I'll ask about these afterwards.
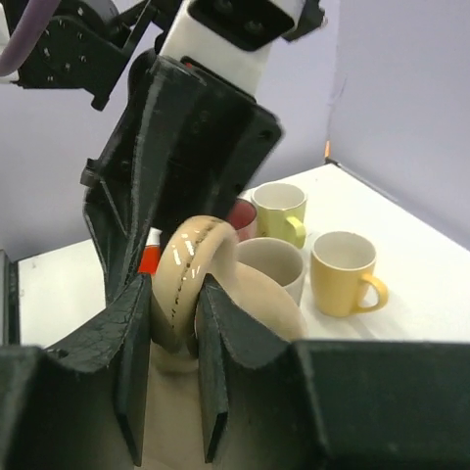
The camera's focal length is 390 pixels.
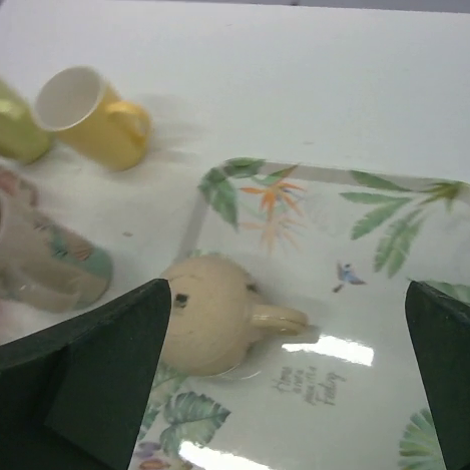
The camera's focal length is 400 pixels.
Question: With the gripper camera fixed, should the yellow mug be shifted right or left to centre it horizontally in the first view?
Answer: left

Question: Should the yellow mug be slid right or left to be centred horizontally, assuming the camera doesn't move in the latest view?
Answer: right

